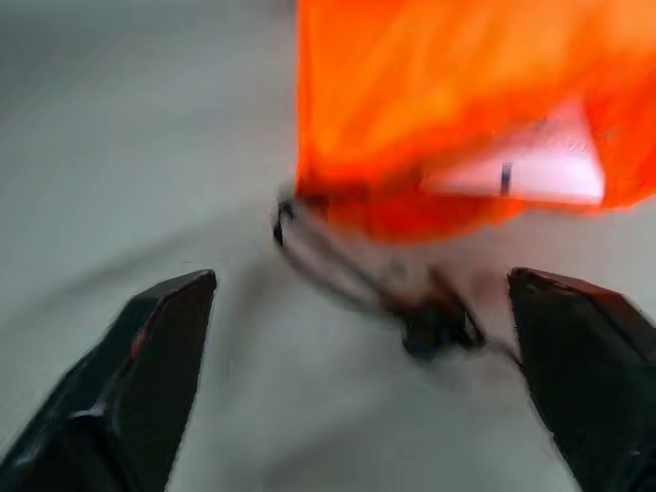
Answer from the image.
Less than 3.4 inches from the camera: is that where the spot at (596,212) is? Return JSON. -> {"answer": false}
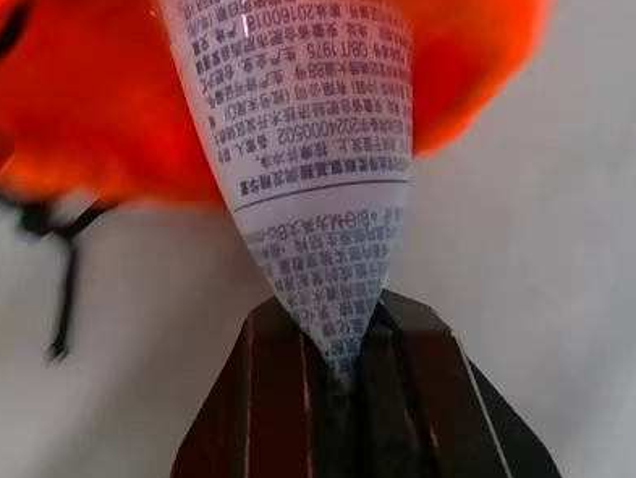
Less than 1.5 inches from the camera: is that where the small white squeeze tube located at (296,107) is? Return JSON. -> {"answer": false}
